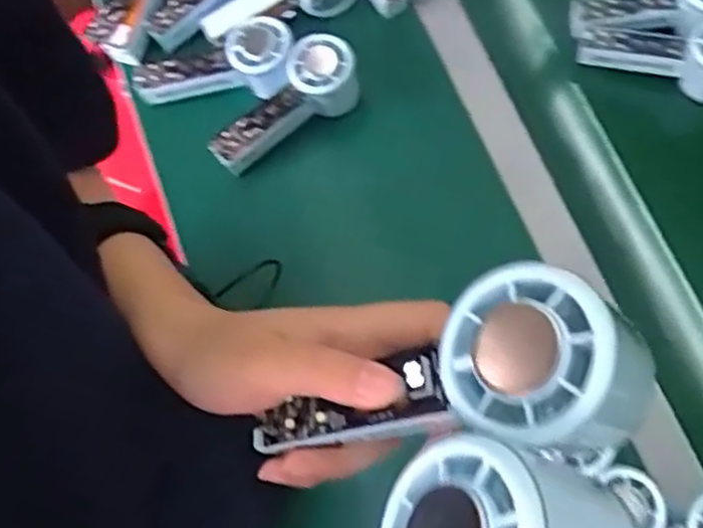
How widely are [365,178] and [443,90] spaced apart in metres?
0.12

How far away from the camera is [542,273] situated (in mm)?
229

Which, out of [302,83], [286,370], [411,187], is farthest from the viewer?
[411,187]

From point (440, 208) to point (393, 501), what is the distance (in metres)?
0.51

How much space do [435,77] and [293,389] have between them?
0.48m

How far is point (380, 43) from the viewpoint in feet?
2.30

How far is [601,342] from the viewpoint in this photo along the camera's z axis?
0.21 m

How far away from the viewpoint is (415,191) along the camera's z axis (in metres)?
0.71

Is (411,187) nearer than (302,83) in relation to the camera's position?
No

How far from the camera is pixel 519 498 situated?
18.6cm

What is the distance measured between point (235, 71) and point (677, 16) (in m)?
0.41

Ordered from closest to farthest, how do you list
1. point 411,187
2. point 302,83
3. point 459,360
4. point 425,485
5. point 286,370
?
point 425,485, point 459,360, point 286,370, point 302,83, point 411,187

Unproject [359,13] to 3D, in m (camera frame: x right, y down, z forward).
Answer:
(0.008, -0.243, 0.705)

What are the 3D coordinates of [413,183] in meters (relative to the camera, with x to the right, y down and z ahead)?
(0.061, -0.079, 0.709)

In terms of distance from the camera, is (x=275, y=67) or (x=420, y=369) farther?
(x=275, y=67)

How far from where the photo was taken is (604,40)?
0.67 meters

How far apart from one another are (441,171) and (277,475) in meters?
0.45

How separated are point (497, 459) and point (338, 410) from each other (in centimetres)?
9.4

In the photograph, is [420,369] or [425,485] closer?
[425,485]

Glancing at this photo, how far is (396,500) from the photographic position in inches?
8.60

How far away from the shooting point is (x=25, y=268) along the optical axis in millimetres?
307

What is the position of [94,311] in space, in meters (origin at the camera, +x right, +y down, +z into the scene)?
(-0.113, 0.021, 0.324)

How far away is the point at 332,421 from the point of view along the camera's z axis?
27.9 centimetres
